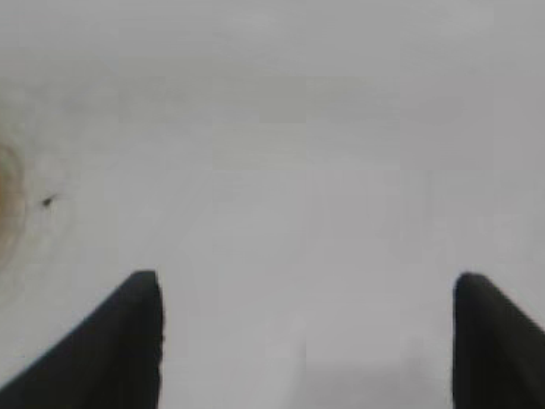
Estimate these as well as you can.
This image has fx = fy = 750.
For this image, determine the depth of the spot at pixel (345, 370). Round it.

The depth is 37 centimetres.

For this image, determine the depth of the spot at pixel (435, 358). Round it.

The depth is 36 centimetres.

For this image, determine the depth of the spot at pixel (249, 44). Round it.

The depth is 42 centimetres.

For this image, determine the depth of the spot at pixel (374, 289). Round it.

The depth is 38 centimetres.

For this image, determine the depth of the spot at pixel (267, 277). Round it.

The depth is 38 centimetres.

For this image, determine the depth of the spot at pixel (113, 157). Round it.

The depth is 41 centimetres.

